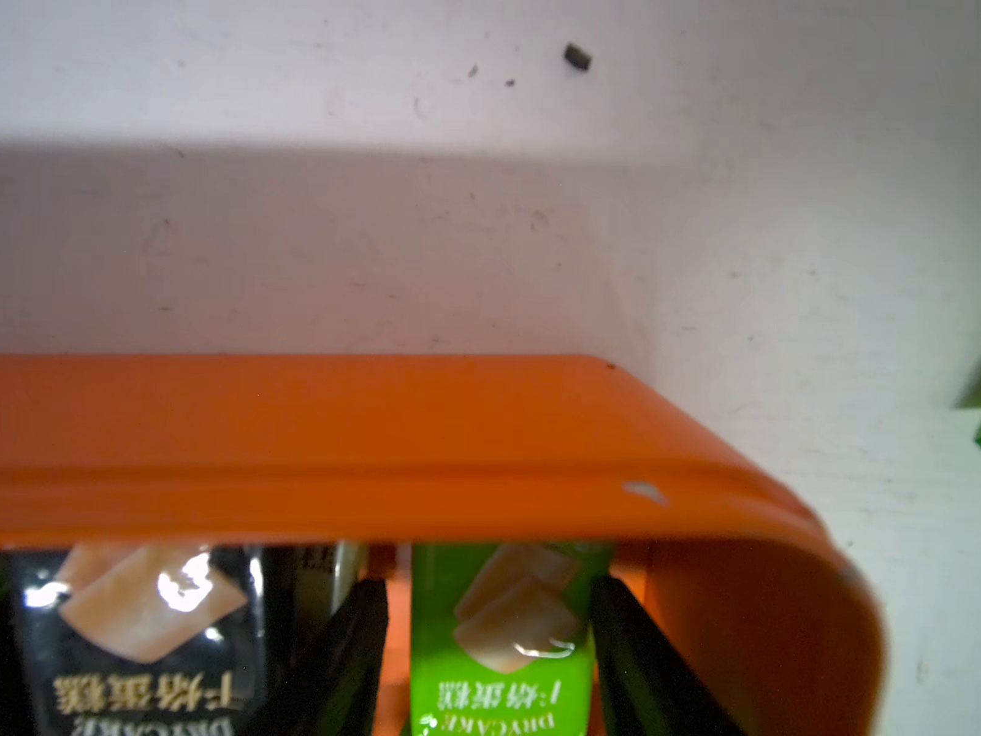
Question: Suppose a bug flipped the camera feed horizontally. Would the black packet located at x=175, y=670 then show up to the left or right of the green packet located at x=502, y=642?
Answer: Right

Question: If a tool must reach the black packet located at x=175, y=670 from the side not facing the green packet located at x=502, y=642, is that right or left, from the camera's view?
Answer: Left

